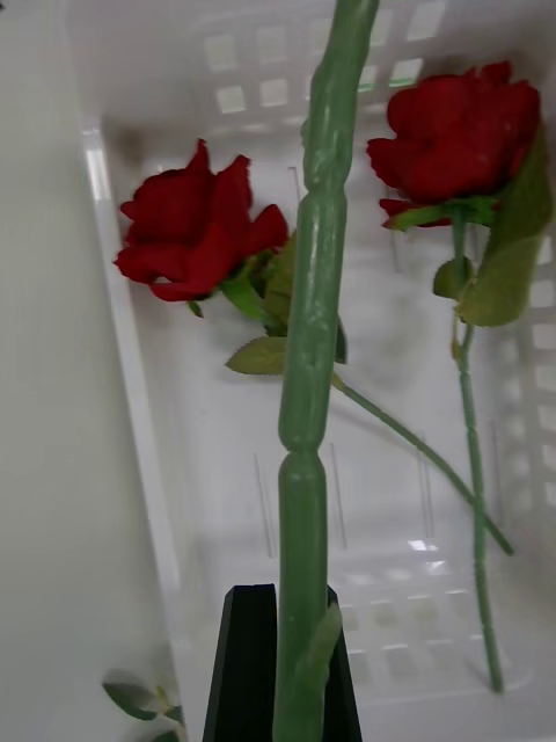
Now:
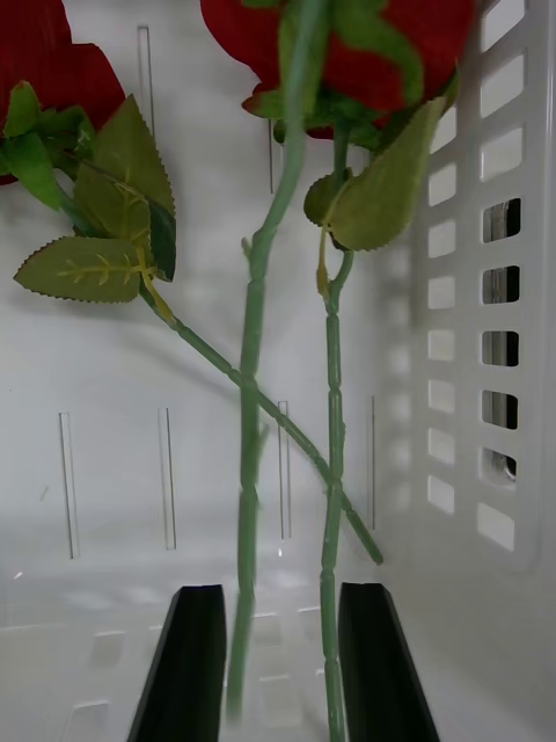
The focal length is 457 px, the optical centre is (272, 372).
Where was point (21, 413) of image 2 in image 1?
[229, 454]
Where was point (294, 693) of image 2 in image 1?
[456, 653]
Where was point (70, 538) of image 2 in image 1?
[268, 543]
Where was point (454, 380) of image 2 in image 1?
out of view
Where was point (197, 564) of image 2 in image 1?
[362, 559]
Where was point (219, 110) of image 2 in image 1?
[352, 217]
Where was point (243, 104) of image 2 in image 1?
[379, 224]
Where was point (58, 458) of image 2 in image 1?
[256, 485]
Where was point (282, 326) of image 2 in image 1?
[413, 373]
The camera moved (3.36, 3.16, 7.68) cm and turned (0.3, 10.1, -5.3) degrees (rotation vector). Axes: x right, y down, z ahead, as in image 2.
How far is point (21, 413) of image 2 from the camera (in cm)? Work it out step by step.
In image 1: (229, 454)
Lens distortion: small
With the camera's turn undone = (229, 454) rotated by (-0.3, -10.1, 5.3) degrees = (138, 451)
Shift in x = 138 - 21 = 117 px
Pixels from centre = 138 - 272 = -134 px
Depth = (focal length * move right - pixels from centre * move ahead) / shift = (457 * 3.36 - (-134) * 7.68) / 117 = (1535.52 - (-1029.12)) / 117 = 2564.64 / 117 = 21.9 cm
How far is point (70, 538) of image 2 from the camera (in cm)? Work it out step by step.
In image 1: (268, 543)
Lens distortion: small
With the camera's turn undone = (268, 543) rotated by (-0.3, -10.1, 5.3) degrees = (170, 544)
Shift in x = 170 - 70 = 100 px
Pixels from centre = 170 - 272 = -102 px
Depth = (focal length * move right - pixels from centre * move ahead) / shift = (457 * 3.36 - (-102) * 7.68) / 100 = (1535.52 - (-783.36)) / 100 = 2318.88 / 100 = 23.2 cm
